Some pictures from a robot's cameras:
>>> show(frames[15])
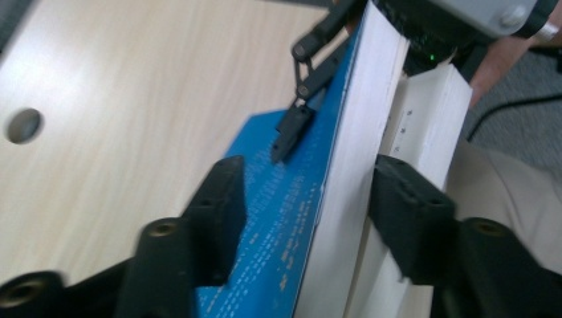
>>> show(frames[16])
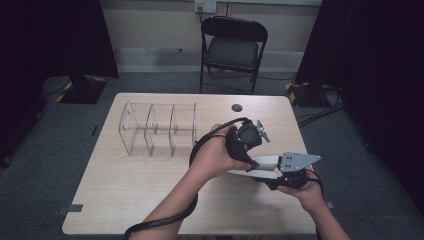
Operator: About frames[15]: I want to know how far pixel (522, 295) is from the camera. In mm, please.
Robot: 47 mm
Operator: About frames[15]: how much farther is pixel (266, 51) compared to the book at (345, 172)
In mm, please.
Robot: 258 mm
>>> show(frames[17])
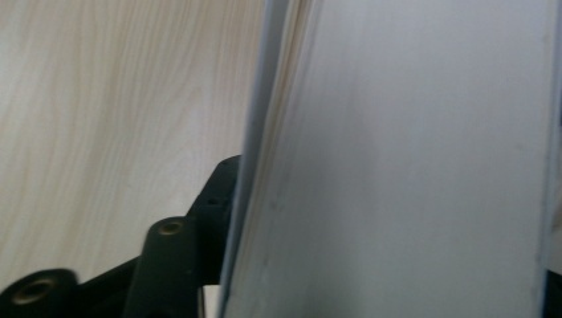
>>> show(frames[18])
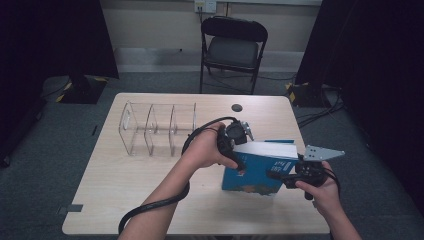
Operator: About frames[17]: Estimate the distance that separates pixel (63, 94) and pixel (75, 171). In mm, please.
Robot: 77 mm
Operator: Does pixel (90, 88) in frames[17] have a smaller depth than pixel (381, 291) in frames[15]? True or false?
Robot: false
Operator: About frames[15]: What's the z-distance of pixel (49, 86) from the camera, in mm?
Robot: 382 mm
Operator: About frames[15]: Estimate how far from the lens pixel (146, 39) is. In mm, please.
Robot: 391 mm
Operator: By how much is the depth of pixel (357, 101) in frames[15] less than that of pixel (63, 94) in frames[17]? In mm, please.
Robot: 158 mm
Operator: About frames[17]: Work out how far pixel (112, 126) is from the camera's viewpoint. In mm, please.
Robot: 269 mm
